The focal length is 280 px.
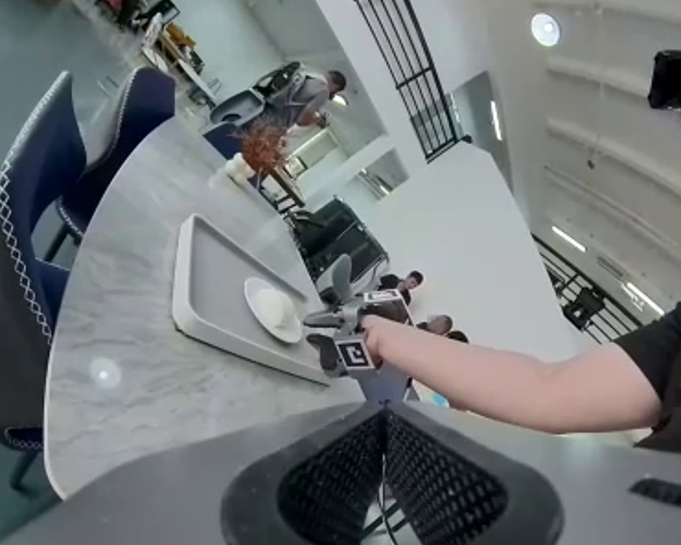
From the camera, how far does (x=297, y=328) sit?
0.585 metres

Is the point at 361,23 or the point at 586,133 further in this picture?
the point at 586,133

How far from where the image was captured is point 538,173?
5.925m

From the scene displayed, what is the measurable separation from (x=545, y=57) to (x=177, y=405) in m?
7.122

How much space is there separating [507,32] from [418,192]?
139.10 inches

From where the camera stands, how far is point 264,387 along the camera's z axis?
409mm

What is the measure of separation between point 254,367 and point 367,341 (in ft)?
0.598

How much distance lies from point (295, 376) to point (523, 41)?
648.7 cm

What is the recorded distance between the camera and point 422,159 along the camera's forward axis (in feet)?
15.803

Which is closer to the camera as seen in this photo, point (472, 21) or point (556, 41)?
point (556, 41)

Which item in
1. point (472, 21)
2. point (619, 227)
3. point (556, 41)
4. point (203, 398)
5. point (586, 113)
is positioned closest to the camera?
point (203, 398)

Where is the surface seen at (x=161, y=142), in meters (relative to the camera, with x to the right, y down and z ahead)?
(-0.458, -0.318, 0.611)

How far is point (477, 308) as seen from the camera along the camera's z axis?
2972mm

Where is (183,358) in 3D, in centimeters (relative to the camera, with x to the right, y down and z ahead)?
(-19.1, 10.3, 31.4)

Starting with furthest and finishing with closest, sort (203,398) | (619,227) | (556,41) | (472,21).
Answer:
1. (619,227)
2. (472,21)
3. (556,41)
4. (203,398)

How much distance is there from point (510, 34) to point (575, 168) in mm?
3409

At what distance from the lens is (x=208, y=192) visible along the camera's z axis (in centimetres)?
71.0

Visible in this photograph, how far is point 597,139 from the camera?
396.0 cm

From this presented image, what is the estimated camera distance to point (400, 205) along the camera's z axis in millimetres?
4467

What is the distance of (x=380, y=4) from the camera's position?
9.956 feet

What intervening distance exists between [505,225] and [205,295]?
3.765 metres

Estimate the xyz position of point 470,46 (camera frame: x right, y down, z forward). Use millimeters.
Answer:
(2141, -3943, 3656)

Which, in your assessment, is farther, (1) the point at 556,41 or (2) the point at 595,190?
(2) the point at 595,190
